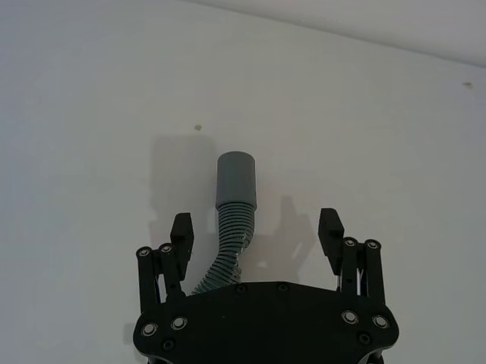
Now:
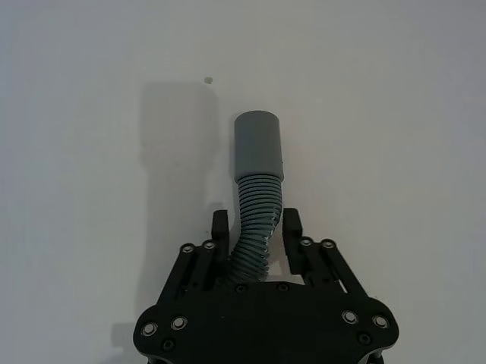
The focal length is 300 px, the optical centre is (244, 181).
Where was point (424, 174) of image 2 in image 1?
[380, 203]
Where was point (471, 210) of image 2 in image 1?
[422, 234]
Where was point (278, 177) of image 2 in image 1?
[251, 205]
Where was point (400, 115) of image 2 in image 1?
[358, 154]
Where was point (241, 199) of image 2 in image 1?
[219, 223]
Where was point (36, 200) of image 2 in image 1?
[51, 226]
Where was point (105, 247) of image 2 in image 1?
[105, 266]
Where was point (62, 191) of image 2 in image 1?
[72, 219]
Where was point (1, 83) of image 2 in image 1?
[29, 132]
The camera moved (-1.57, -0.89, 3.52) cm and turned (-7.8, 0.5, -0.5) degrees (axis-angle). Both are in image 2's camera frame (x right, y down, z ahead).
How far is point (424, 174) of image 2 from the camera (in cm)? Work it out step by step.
Same point in image 1: (380, 203)
Lens distortion: small
Without the rotation = (380, 203) rotated by (7.8, -0.5, 0.5) degrees = (377, 163)
Shift in x = 377 - 424 = -47 px
Pixels from centre = 377 - 244 = 133 px
Depth = (focal length * move right - pixels from centre * move ahead) / shift = (300 * (-1.57) - 133 * 3.52) / (-47) = (-471 - 468.16) / (-47) = -939.16 / (-47) = 20.0 cm
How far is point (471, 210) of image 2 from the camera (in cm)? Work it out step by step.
Same point in image 1: (422, 234)
Lens distortion: small
Without the rotation = (422, 234) rotated by (7.8, -0.5, 0.5) degrees = (416, 194)
Shift in x = 416 - 471 = -55 px
Pixels from centre = 416 - 244 = 172 px
Depth = (focal length * move right - pixels from centre * move ahead) / shift = (300 * (-1.57) - 172 * 3.52) / (-55) = (-471 - 605.44) / (-55) = -1076.44 / (-55) = 19.6 cm
